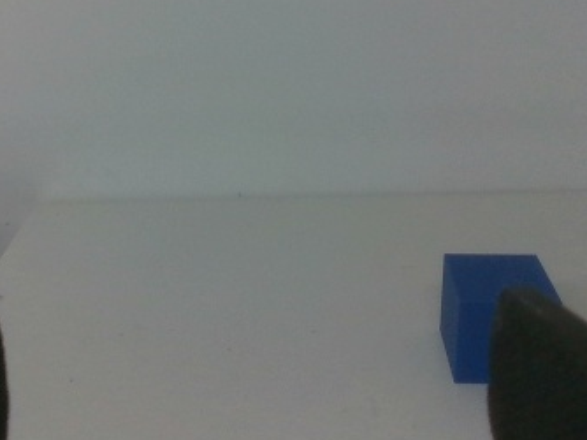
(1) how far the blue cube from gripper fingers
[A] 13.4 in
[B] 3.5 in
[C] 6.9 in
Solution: A
